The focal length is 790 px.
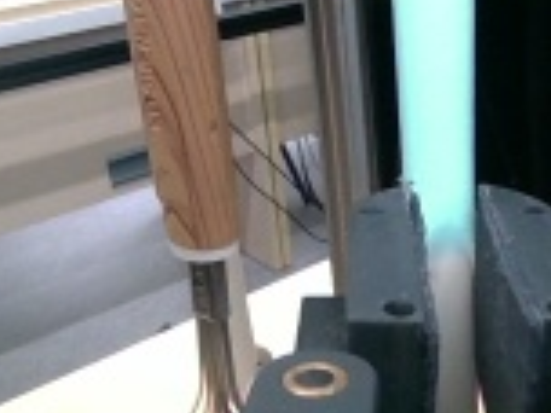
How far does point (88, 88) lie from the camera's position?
1.56 metres

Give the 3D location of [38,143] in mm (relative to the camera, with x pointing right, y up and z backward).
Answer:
(-442, 120, -1544)

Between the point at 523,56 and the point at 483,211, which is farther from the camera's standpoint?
the point at 523,56

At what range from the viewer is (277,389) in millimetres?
71

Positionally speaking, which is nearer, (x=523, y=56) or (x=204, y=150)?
(x=204, y=150)

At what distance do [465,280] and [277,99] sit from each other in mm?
1679

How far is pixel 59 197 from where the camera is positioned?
5.246 ft

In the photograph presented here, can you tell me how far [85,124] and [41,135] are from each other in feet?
0.28

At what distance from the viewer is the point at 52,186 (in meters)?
1.58

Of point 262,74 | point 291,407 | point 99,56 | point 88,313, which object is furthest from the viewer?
point 88,313

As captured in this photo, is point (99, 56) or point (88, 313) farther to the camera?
point (88, 313)

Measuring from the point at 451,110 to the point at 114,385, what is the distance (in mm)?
565

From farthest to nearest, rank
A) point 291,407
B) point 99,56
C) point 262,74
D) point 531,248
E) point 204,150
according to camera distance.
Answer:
point 262,74
point 99,56
point 204,150
point 531,248
point 291,407

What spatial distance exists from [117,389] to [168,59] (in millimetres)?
484

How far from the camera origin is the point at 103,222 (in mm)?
2289

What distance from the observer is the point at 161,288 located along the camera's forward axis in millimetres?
1935

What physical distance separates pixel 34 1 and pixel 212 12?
4.752ft

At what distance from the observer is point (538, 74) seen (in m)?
1.58

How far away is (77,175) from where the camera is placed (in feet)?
5.27

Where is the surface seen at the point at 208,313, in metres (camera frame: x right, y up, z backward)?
(-0.017, -0.028, -0.210)

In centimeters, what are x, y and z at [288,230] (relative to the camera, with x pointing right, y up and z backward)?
(3.6, -5.7, -192.5)

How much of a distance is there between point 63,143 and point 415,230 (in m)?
1.54

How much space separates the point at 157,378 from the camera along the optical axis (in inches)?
24.55
